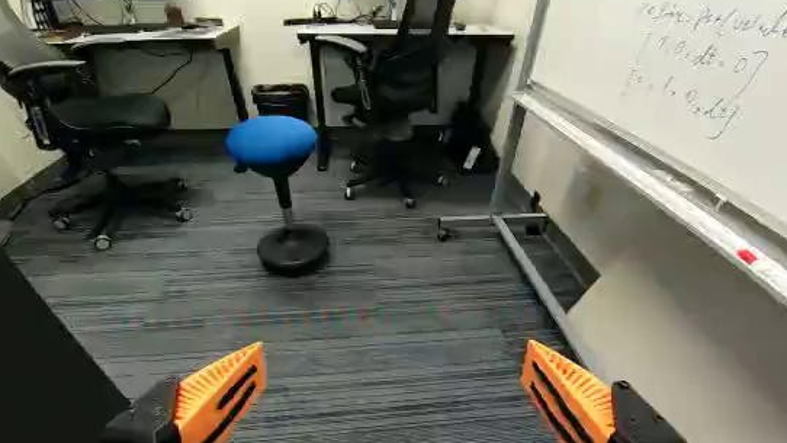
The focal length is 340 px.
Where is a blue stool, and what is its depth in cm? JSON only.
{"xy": [272, 145], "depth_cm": 115.0}
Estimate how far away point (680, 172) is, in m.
0.690
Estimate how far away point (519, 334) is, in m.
1.275
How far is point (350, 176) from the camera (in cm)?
226.4
